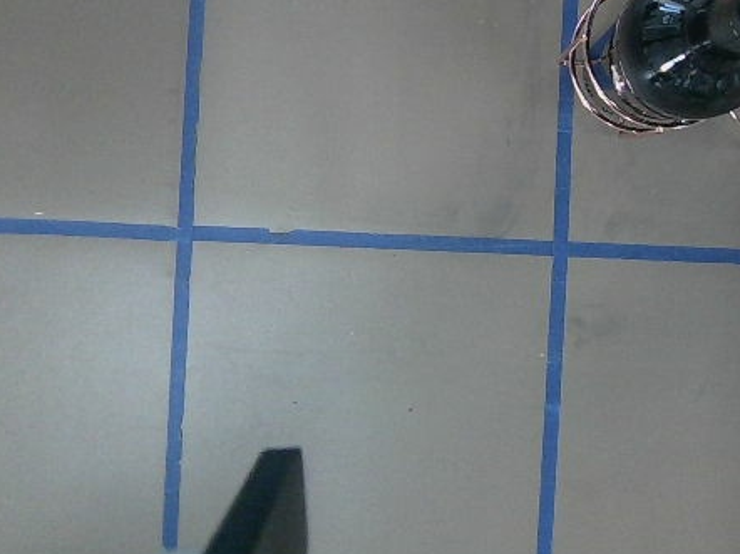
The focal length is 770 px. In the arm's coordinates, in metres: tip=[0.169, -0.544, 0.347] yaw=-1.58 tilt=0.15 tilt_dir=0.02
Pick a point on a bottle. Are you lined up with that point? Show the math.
Bottle: at (702, 32)
Going straight down, the gripper lands at: (501, 293)
Error right in the image ~ 0.076 m
Error up in the image ~ 0.122 m
Image right, in the arm's axes = (cos(yaw), sin(yaw)) = (cos(-1.58), sin(-1.58)) = (-0.009, -1.000)
Image up, in the arm's axes = (-sin(yaw), cos(yaw)) = (1.000, -0.009)
Move = error right * image right + error up * image up = 0.076 * (-0.009, -1.000) + 0.122 * (1.000, -0.009) = (0.121, -0.077) m
Goal = tip + move = (0.169, -0.544) + (0.121, -0.077) = (0.290, -0.621) m
Length of the move = sqrt(0.121**2 + (-0.077)**2) = 0.143 m
Lined up (within 0.02 m)? 0.143 >= 0.02, so no
